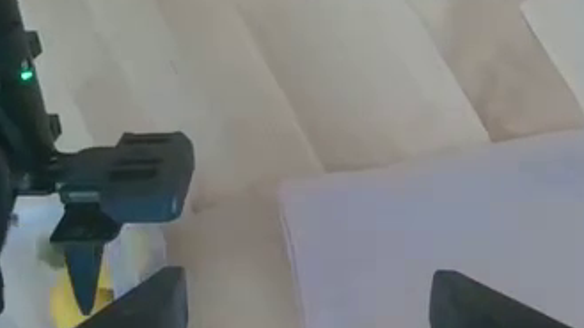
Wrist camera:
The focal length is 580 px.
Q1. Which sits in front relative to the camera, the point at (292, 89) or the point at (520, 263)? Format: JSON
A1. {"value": "point at (520, 263)"}

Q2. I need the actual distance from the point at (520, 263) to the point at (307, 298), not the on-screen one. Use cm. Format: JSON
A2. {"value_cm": 12}

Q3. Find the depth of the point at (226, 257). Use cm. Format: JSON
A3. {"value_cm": 38}

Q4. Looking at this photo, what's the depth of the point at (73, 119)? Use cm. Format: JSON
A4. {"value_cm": 42}

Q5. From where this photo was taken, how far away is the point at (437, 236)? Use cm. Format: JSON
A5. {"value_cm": 33}

